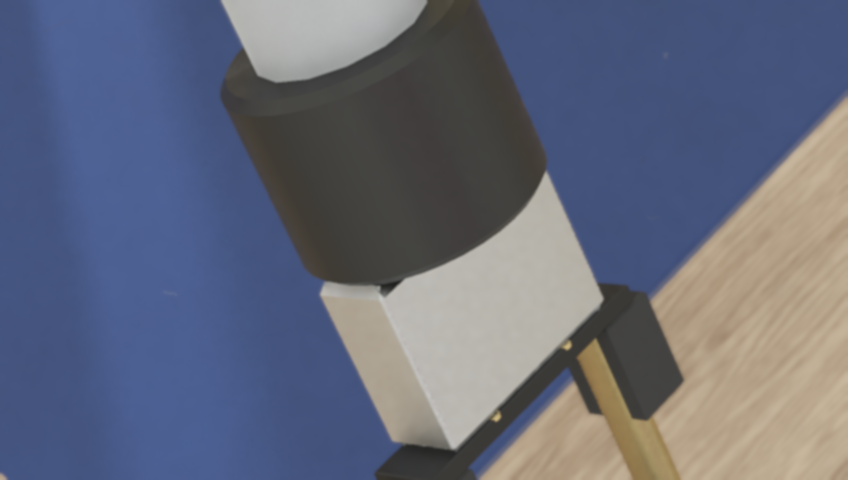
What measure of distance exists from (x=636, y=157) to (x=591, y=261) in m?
0.04

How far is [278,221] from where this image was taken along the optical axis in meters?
1.08

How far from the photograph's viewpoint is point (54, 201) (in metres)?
1.08

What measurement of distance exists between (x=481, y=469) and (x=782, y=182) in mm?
756

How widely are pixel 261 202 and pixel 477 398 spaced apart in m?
0.29

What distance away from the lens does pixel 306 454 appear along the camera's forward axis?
1.06 meters

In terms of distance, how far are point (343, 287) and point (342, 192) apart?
0.04m

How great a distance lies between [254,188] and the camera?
42.74 inches

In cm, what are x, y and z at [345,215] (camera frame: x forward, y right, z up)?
(77.5, -2.1, 0.7)

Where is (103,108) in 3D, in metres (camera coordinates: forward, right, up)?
(1.092, -0.120, 0.049)

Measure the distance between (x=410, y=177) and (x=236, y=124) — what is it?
0.05 m

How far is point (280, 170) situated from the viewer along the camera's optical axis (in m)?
0.78

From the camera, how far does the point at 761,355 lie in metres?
1.76

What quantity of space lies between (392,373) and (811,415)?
98.4 centimetres

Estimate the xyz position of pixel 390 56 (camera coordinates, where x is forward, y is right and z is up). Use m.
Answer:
(0.759, -0.009, 0.048)

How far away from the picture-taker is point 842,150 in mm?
1789

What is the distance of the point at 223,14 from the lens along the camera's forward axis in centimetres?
109.9

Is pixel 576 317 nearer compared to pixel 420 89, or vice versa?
pixel 420 89

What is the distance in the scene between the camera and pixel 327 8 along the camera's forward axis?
0.76 metres

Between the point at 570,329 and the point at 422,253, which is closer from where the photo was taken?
the point at 422,253
